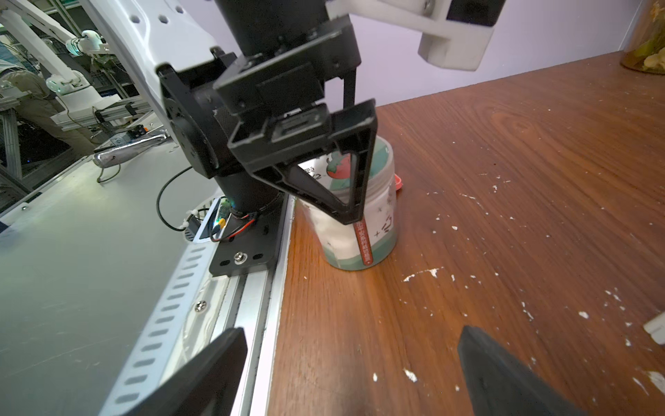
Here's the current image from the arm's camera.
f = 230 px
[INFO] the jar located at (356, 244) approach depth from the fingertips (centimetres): 11.0
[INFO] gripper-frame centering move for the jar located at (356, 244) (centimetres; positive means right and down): [0.5, 3.0]
